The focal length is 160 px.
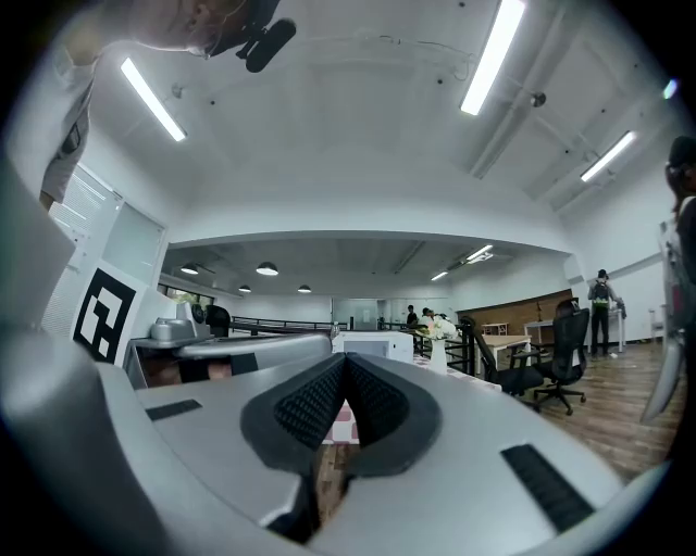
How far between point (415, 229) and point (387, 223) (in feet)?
1.19

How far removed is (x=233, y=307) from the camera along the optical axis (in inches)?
216.10

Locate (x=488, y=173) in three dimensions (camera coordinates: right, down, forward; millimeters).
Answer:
(2589, -1909, 2180)

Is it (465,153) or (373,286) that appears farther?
(373,286)

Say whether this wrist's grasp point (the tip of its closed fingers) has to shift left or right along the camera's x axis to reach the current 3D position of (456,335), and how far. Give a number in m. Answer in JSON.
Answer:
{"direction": "right", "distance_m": 0.567}

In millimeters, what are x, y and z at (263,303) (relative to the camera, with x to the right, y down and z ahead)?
(-3098, 998, 5574)

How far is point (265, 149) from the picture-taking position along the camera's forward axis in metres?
2.13

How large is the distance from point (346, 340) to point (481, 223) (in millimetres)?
2469

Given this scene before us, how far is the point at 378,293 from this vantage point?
5.81 metres

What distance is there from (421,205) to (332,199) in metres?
1.22

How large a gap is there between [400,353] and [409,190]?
84.51 inches

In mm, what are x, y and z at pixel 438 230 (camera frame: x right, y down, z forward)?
(1151, -583, 1905)

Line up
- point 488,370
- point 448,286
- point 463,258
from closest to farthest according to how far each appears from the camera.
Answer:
point 488,370 < point 463,258 < point 448,286

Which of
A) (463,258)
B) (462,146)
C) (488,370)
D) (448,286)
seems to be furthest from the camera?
(448,286)

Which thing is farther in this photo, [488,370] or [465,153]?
[465,153]

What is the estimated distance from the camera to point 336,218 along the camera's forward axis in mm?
1991

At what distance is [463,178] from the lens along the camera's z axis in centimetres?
217.0

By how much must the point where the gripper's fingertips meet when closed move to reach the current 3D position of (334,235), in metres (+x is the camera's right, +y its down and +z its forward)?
(-0.170, -0.571, 1.912)

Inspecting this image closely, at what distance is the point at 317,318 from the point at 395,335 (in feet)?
15.85

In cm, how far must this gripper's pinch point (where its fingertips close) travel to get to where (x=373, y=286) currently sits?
585.2

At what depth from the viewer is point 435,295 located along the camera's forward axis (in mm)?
5780

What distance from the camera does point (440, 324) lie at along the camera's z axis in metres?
0.76

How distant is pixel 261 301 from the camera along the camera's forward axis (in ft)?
18.36

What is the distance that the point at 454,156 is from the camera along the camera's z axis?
210.1 centimetres

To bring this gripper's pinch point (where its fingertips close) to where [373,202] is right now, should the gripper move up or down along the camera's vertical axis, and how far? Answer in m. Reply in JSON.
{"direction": "up", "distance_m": 1.034}

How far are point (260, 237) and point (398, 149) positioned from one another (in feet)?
8.20

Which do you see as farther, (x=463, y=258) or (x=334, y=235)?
(x=463, y=258)
